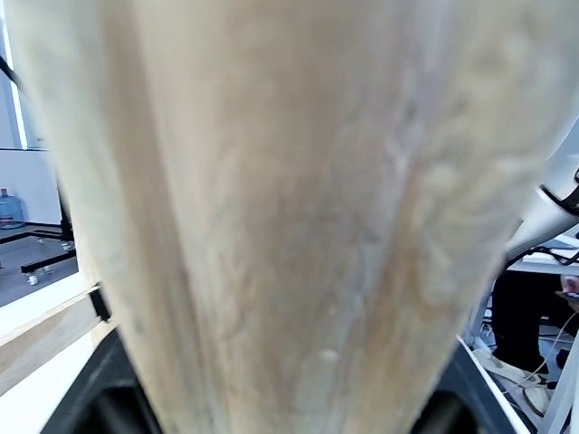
Q: Is the surface at (379, 235) less than 75 mm from the camera? True or false?
A: true
Q: Is the surface at (164, 276) less than 20 mm from the camera? True or false?
A: false
Q: Is the surface at (93, 406) less than 20 mm from the camera? True or false?
A: false
Q: Is the surface at (356, 148) less than 60 mm from the camera? True or false?
A: true
Q: Is the surface at (321, 17) less than 15 mm from the camera? True or false?
A: false
